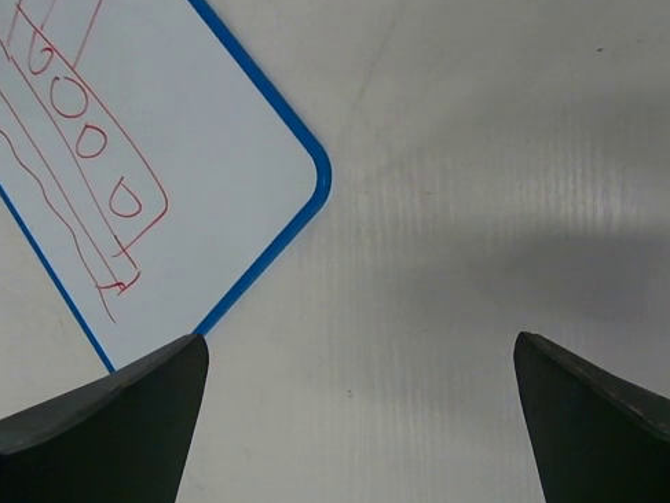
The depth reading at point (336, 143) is two hundred fifty-one millimetres.
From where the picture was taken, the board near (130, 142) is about three hundred twenty millimetres away.
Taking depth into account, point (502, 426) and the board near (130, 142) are two hundred fifty-five millimetres apart.
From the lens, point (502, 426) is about two hundred twenty-one millimetres away.
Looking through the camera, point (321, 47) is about two hundred fifty-one millimetres away.
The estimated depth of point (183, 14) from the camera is two hundred ninety millimetres.
